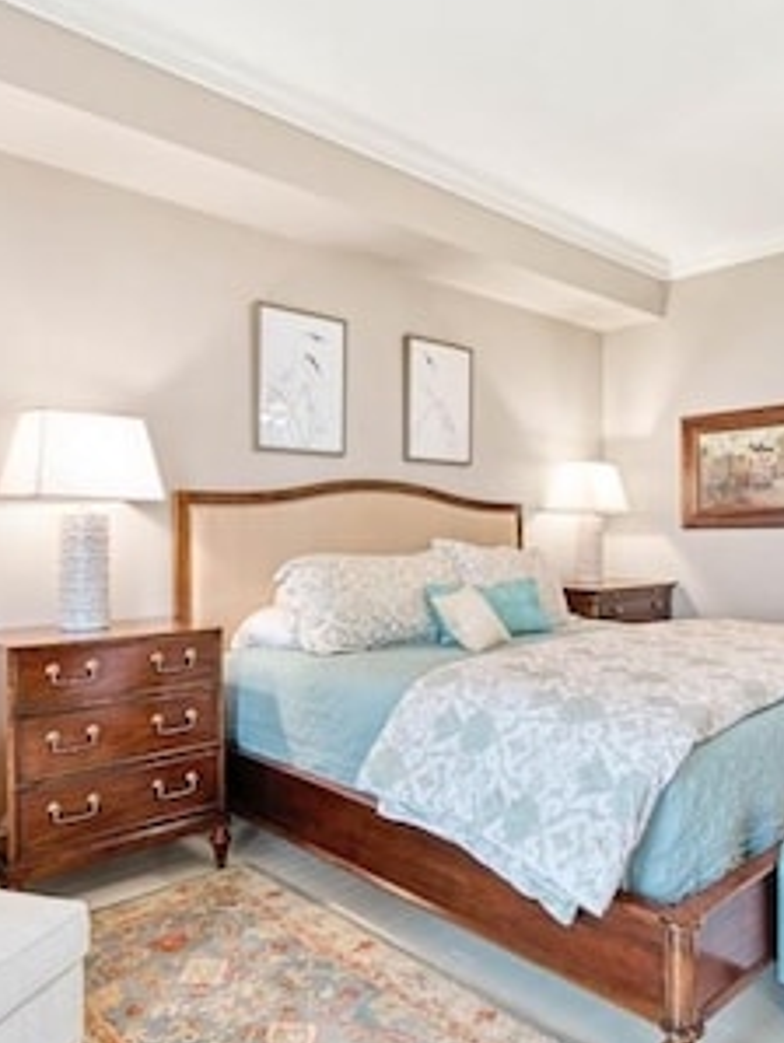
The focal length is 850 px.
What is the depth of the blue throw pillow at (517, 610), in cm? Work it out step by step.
Opposite edges: (506, 578), (530, 635)
True size ≈ 26.3 cm
Size in the image = √((530 - 506)² + (635 - 578)²) = 62 px
Distance from the camera = focal length · true size / size in the image = 850 · 26.3 / 62 = 360.6 cm
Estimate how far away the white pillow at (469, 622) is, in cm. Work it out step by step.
Opposite edges: (448, 587), (487, 650)
True size ≈ 28.7 cm
Size in the image = √((487 - 448)² + (650 - 587)²) = 74 px
Distance from the camera = focal length · true size / size in the image = 850 · 28.7 / 74 = 329.7 cm
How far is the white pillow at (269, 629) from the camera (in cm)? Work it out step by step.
Opposite edges: (233, 638), (297, 638)
True size ≈ 25.7 cm
Size in the image = 297 - 233 = 64 px
Distance from the camera = focal length · true size / size in the image = 850 · 25.7 / 64 = 341.3 cm
